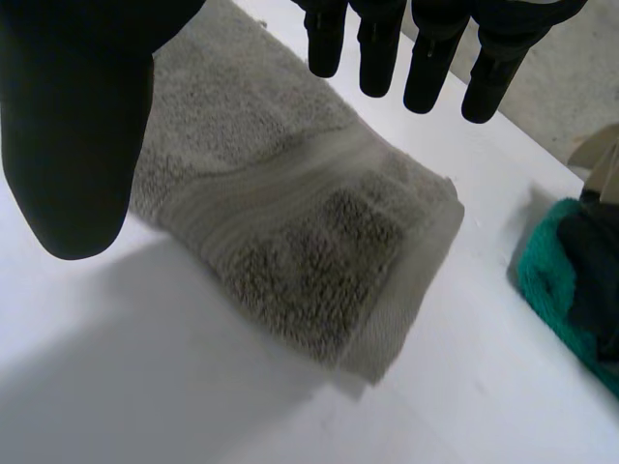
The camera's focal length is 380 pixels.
What's the depth to pixel 456,325 in inches? Answer: About 8.1 inches.
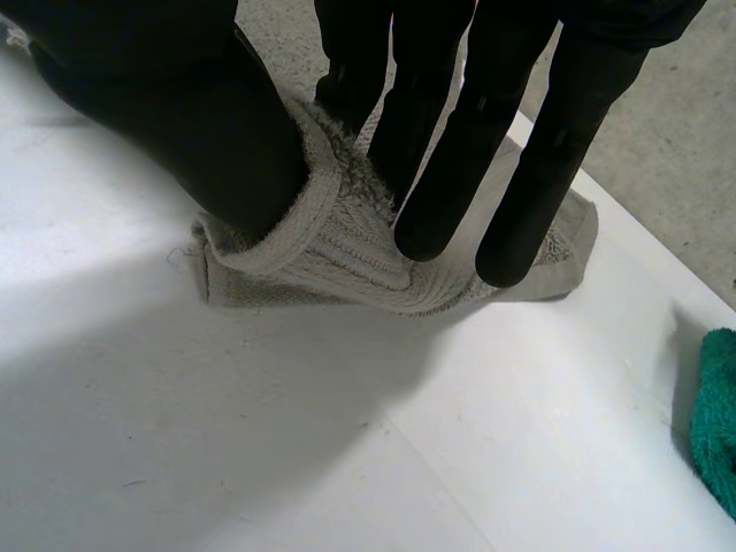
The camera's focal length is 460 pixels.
What's the depth to pixel 192,221 in inches? Answer: About 6.0 inches.
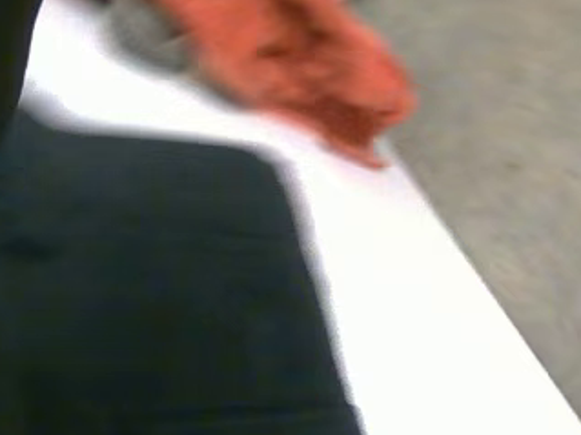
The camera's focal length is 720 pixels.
What's the depth to pixel 434,13 in inches? Answer: About 34.0 inches.
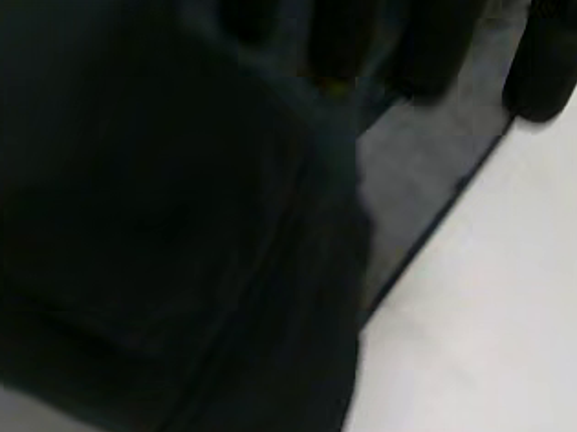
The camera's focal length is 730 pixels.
What's the depth to pixel 416,321 in inches? Answer: About 9.3 inches.
